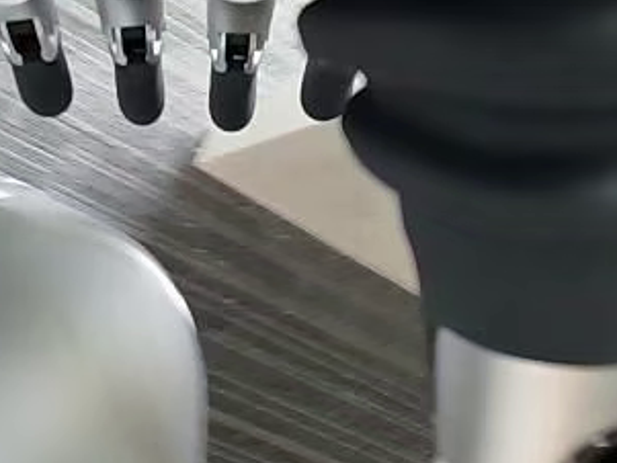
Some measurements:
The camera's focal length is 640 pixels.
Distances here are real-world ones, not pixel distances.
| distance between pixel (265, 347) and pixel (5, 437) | 55.8 centimetres. |
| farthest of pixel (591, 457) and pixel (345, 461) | Pixel (345, 461). |
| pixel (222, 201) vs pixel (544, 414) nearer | Pixel (544, 414). |
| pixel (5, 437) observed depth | 14.9 centimetres. |
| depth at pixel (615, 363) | 6.6 centimetres. |
